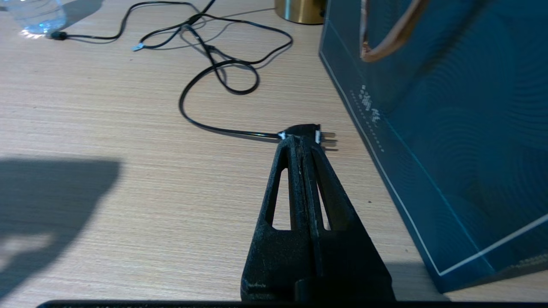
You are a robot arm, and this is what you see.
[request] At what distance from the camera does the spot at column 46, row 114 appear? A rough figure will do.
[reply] 31 cm
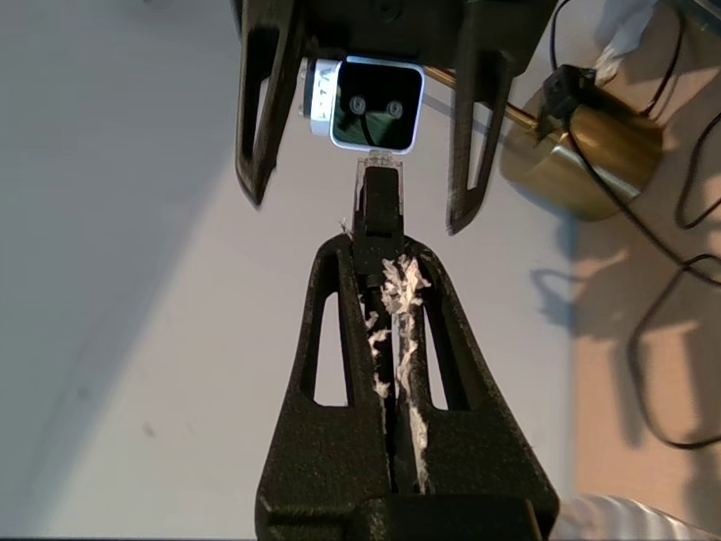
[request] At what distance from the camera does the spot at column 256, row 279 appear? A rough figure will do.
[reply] 38 cm
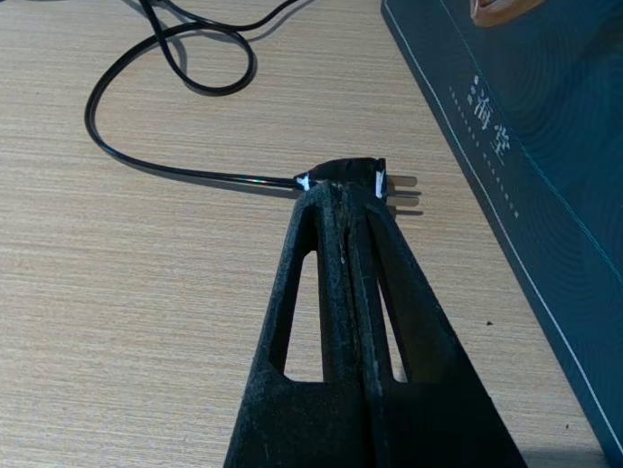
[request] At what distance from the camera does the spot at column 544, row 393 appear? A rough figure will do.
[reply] 23 cm
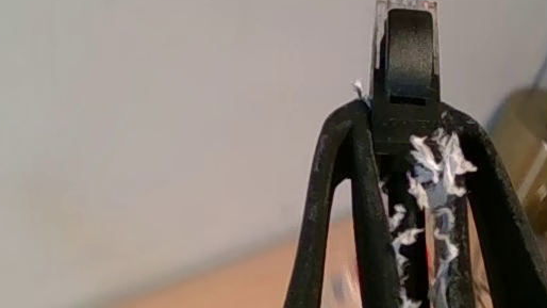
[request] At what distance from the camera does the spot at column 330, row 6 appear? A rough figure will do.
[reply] 44 cm
